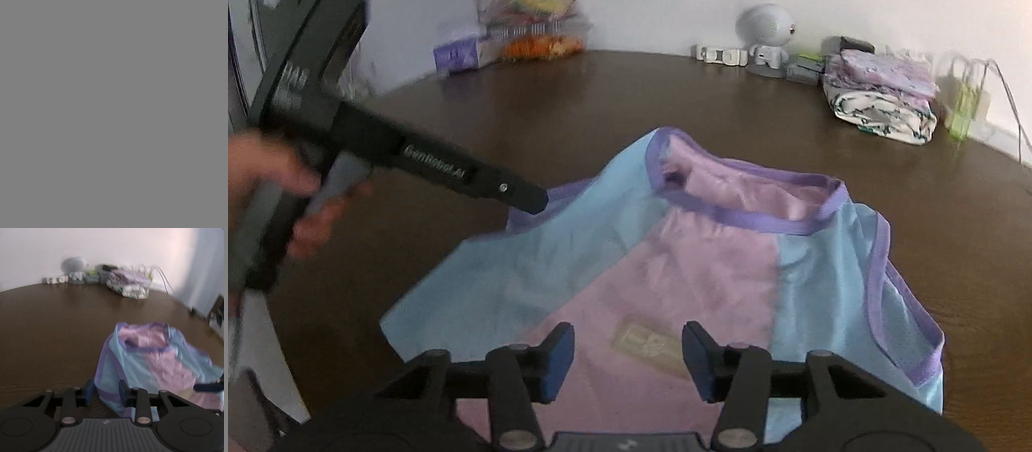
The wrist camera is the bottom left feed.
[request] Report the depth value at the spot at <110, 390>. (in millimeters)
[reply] 167
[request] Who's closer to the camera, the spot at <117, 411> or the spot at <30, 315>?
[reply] spot at <117, 411>
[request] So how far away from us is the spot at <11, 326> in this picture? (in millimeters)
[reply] 275
